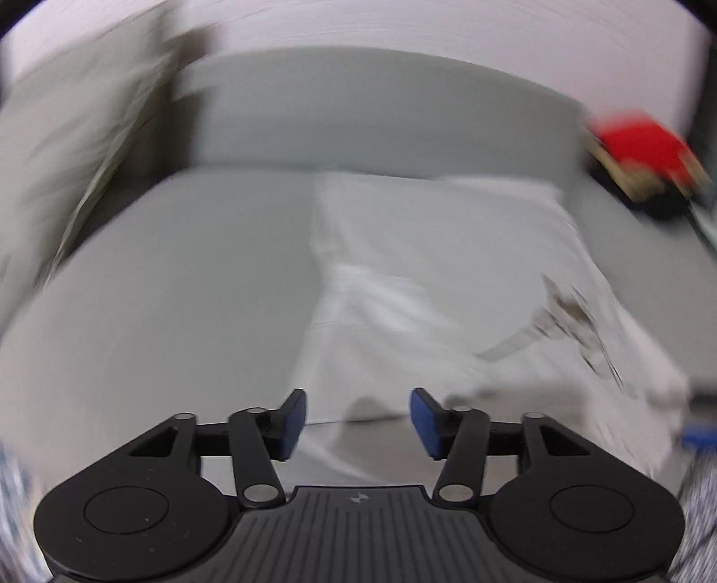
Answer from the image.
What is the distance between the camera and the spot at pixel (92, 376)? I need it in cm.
That's 22.4 centimeters.
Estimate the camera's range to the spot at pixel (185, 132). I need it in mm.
The camera is 559 millimeters from the spot at pixel (185, 132).
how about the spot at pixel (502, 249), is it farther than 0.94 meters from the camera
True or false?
False.
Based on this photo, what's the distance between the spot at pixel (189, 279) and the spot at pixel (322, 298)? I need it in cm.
The distance is about 15.7 centimeters.
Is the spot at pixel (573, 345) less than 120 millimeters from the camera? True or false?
False.
